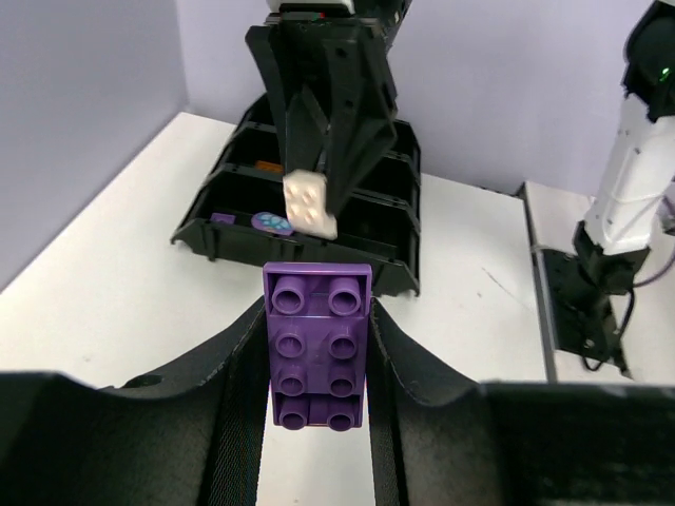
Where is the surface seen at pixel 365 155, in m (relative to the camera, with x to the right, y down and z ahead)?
(0.021, -0.073, 0.301)

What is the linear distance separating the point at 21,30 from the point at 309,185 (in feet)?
1.34

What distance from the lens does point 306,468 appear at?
1.394ft

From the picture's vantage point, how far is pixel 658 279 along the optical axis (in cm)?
71.2

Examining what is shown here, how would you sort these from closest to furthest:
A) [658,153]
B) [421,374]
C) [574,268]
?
1. [421,374]
2. [658,153]
3. [574,268]

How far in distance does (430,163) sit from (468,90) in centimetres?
16.3

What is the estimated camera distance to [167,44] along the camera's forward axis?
2.375 feet

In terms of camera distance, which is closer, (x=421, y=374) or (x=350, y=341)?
(x=421, y=374)

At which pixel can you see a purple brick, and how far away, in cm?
(316, 354), 13.0 cm

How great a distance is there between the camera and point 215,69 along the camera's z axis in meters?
0.79

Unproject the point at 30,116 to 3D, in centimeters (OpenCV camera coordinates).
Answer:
(-36.1, -16.4, 48.1)

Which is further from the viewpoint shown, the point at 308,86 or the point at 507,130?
the point at 507,130

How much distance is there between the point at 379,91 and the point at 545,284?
506 millimetres

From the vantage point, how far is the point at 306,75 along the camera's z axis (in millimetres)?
281

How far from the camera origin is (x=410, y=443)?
2.18 inches

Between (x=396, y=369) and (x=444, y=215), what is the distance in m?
0.68

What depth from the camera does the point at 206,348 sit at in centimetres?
9.6

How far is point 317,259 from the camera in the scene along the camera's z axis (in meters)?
0.55
